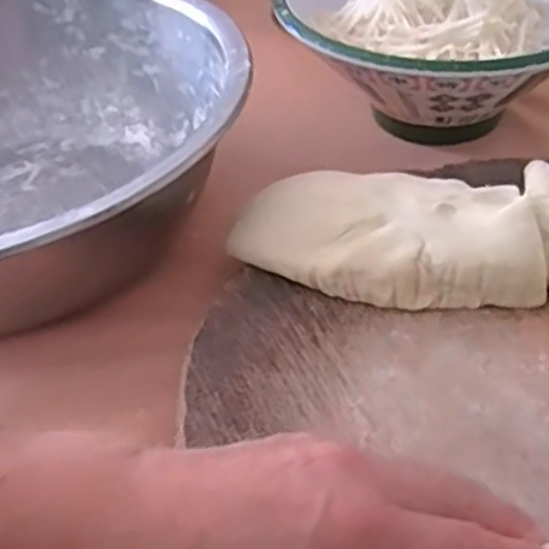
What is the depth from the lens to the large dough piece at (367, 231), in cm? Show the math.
Edge pixels: (226, 243), (545, 253)
True size parallel to the image plane ≈ 17.0 cm
Size in the image = √((545 − 226)² + (253 − 243)²) = 319 px
Focal length ≈ 750 px
Depth = focal length × true size / size in the image = 750 × 17.0 / 319 = 40.0 cm
